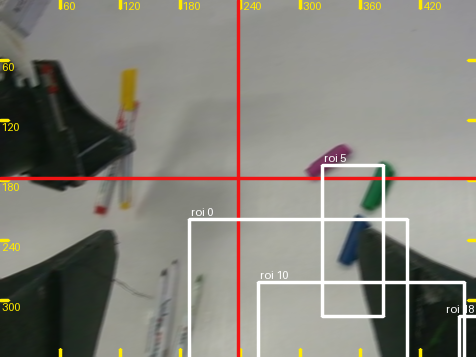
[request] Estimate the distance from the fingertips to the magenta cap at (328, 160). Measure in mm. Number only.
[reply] 231
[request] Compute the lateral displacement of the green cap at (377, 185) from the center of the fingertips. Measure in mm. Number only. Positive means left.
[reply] -116
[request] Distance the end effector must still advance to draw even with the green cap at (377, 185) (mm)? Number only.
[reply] 135
